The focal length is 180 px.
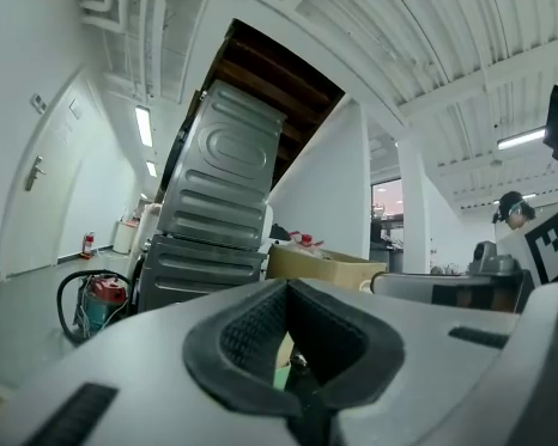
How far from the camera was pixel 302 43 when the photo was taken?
95.9cm

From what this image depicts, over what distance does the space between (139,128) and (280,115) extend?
8.667ft

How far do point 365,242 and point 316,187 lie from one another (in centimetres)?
82.0

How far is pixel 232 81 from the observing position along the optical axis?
1.316 m

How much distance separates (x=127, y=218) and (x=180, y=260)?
4.552 meters

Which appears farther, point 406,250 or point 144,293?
point 406,250

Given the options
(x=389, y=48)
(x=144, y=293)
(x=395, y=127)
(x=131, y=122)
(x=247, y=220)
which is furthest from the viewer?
(x=131, y=122)

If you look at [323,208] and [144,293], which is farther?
[323,208]

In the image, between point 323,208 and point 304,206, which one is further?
point 304,206

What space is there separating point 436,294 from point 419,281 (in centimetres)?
1.6

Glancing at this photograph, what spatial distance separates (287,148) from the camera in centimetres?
207.6

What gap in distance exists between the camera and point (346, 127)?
163.8 cm

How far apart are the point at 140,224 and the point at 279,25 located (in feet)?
6.402

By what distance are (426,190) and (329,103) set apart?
4.970 feet

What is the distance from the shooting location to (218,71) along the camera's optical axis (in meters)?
1.190

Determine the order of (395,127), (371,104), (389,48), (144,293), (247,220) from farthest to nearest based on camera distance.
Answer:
(395,127) > (371,104) > (389,48) > (247,220) > (144,293)

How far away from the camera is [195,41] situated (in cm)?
97.0

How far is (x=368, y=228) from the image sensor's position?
133.5 centimetres

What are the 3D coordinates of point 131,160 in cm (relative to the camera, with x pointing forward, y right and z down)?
(328.6, -337.1, -128.0)

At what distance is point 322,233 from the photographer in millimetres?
1660

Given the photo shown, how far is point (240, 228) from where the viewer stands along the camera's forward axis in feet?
2.733

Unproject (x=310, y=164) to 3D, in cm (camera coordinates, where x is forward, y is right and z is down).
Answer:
(203.5, 37.6, -69.2)

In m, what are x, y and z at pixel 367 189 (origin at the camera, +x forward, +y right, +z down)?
(1.381, 0.731, -0.264)
